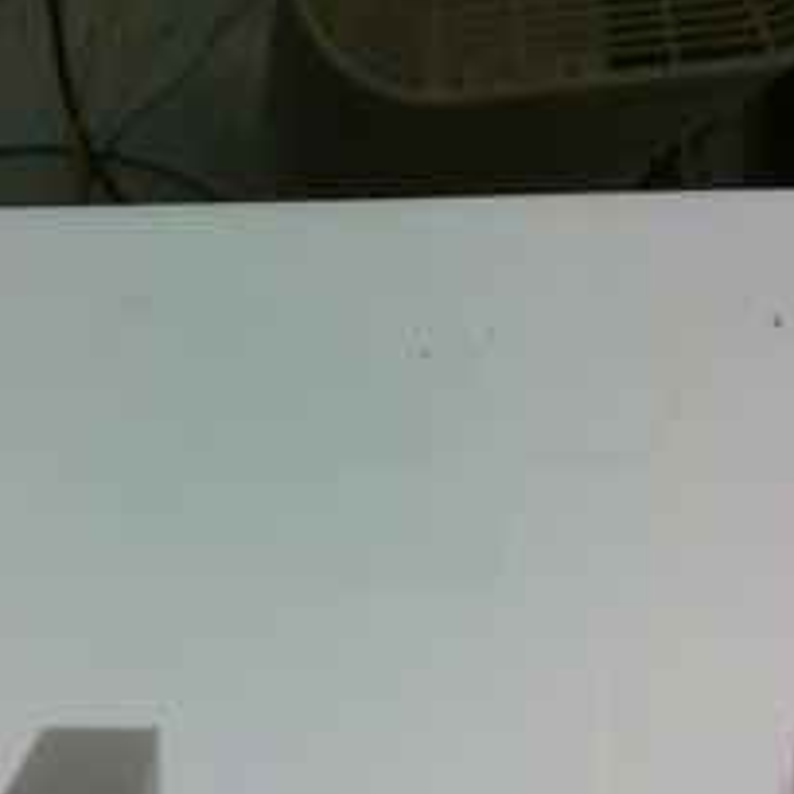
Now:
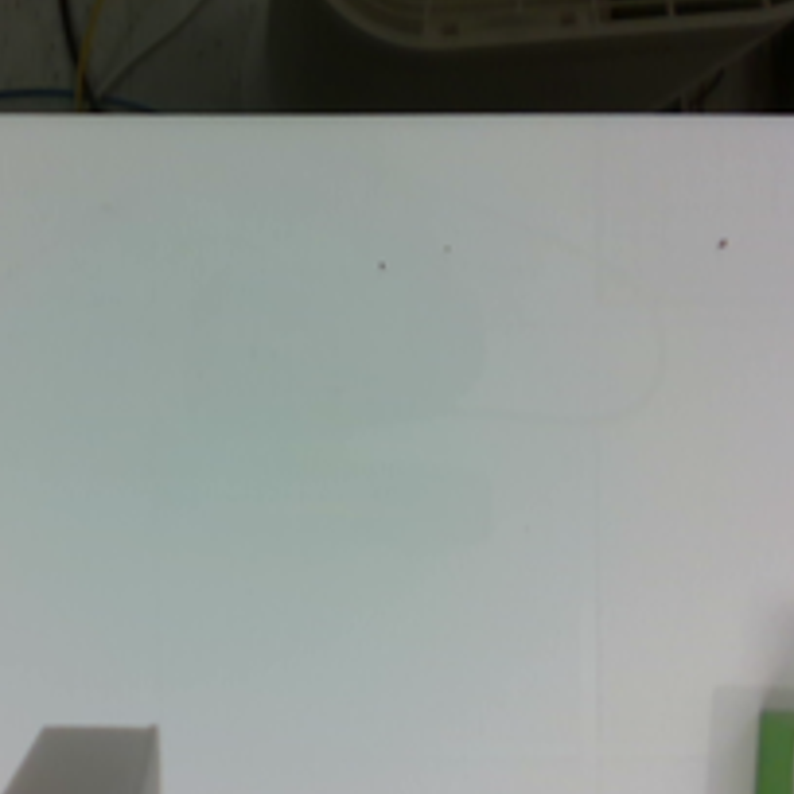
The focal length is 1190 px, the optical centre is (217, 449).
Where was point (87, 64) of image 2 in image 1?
[86, 120]
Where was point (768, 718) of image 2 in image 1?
out of view
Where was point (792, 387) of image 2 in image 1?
out of view
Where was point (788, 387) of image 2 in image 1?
out of view
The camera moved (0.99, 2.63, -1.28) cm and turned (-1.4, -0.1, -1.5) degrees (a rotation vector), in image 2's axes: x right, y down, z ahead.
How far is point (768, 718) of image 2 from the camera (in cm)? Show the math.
Match in image 1: out of view, so can't triangulate
Estimated depth ≈ 28.5 cm
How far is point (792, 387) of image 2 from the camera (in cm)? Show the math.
Match in image 1: out of view, so can't triangulate
Estimated depth ≈ 28.4 cm
